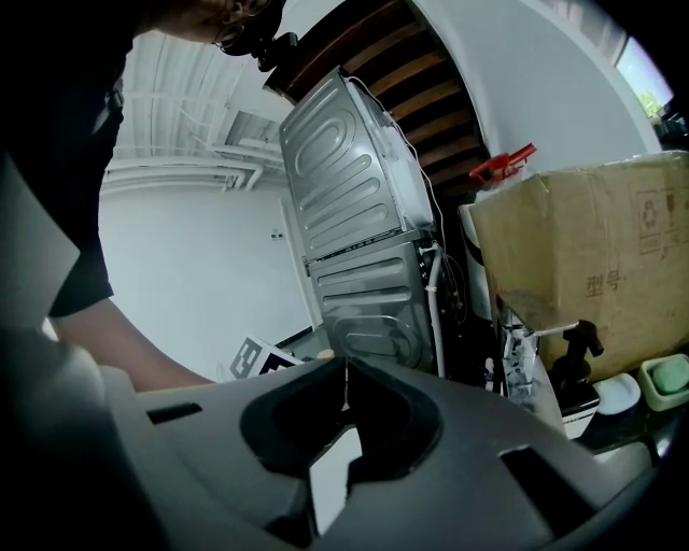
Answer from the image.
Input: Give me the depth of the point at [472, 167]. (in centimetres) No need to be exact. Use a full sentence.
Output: The scene depth at the point at [472, 167] is 127 cm.
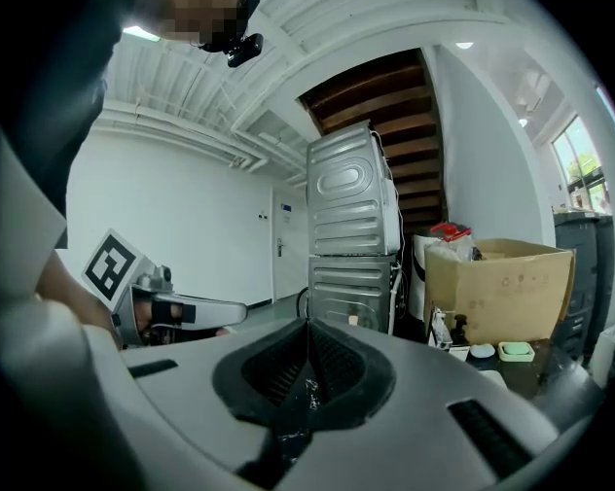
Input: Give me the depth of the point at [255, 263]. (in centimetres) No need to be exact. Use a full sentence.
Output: The scene depth at the point at [255, 263] is 223 cm.
